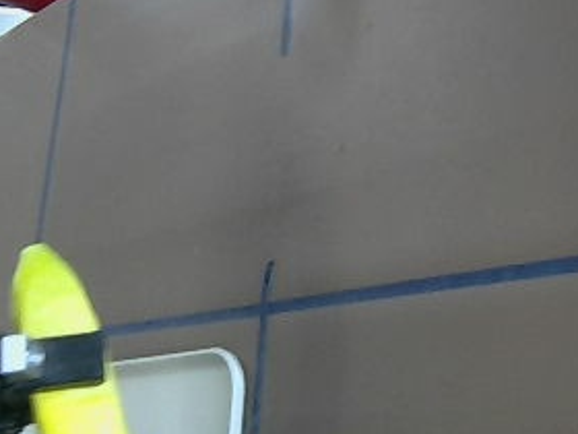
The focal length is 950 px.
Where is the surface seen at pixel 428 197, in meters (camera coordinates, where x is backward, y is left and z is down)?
(-0.620, -0.091, -0.013)

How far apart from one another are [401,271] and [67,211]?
50.2 centimetres

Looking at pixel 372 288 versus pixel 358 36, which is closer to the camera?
pixel 372 288

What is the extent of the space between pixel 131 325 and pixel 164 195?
12.0 cm

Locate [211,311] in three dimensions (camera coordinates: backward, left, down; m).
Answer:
(-0.787, 0.061, 0.076)

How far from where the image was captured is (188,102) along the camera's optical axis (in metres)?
0.885

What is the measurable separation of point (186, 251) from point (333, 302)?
0.663 feet

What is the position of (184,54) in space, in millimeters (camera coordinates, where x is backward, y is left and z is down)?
(-911, 95, -150)

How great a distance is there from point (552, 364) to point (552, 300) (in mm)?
36

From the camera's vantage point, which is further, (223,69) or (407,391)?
(223,69)

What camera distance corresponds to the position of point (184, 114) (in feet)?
2.911

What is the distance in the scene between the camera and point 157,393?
2.678 ft

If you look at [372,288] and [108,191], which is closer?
[372,288]

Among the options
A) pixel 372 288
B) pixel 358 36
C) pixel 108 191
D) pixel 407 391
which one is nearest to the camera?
pixel 407 391

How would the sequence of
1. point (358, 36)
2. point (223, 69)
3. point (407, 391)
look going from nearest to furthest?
1. point (407, 391)
2. point (358, 36)
3. point (223, 69)

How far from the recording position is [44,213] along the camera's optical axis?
1.070 meters

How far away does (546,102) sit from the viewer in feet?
1.836

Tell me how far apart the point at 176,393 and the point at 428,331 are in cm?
27.6

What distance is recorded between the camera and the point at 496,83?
0.595 m

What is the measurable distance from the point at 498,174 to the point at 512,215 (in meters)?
0.031

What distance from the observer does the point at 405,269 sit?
2.045 ft

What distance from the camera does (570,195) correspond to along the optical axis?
1.740 feet

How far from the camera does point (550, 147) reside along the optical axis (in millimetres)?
550
